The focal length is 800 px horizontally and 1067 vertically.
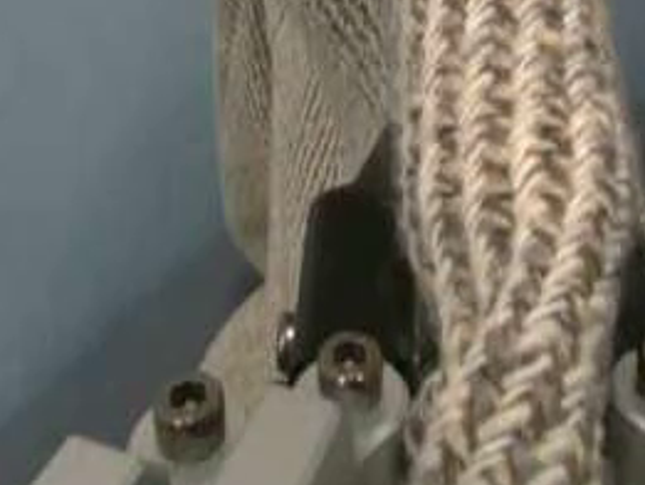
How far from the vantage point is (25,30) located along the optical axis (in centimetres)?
57.0

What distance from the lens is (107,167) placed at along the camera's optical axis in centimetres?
64.3

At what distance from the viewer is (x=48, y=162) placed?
1.995ft

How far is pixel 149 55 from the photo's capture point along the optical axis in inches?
25.37

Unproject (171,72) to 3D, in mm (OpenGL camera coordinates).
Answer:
(-123, 105, -664)

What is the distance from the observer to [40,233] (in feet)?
2.030

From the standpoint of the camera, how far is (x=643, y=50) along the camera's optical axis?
711 mm

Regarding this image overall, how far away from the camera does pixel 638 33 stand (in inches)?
28.00

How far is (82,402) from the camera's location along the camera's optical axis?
0.625m

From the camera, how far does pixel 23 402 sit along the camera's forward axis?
64.2 cm
